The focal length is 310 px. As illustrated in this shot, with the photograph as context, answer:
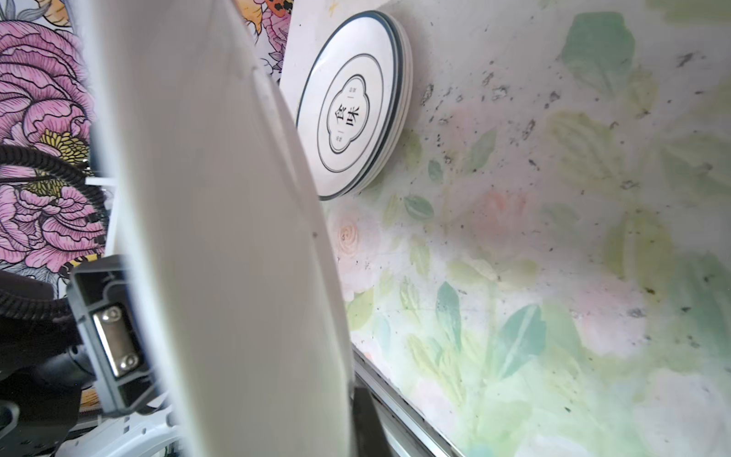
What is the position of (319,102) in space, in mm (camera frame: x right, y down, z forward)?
(-59, -145, 377)

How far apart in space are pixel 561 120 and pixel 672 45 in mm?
52

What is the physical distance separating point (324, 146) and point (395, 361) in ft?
0.76

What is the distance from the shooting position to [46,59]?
41.0cm

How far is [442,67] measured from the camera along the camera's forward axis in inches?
10.69

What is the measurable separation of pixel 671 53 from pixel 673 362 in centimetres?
14.0

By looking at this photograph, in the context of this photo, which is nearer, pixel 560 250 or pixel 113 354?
pixel 113 354

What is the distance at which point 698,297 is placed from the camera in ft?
0.50

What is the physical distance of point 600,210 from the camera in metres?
0.18

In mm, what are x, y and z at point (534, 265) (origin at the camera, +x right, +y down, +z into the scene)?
(106, 22, 204)

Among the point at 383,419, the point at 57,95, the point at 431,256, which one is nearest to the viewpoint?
the point at 431,256

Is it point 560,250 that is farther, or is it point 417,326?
point 417,326

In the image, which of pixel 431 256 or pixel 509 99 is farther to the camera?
pixel 431 256

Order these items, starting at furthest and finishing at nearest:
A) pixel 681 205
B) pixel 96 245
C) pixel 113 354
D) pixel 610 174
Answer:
pixel 96 245 → pixel 610 174 → pixel 681 205 → pixel 113 354

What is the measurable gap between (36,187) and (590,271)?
678 mm

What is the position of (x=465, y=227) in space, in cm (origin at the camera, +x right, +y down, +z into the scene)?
(7.5, 0.0, 24.3)

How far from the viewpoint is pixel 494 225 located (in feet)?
0.74

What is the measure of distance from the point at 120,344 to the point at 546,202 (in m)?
0.24

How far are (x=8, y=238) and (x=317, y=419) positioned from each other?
2.083ft

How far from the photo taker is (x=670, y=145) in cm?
16.3

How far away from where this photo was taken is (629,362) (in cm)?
16.7

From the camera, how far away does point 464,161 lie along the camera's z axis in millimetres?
249

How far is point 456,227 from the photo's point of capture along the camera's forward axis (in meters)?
0.25
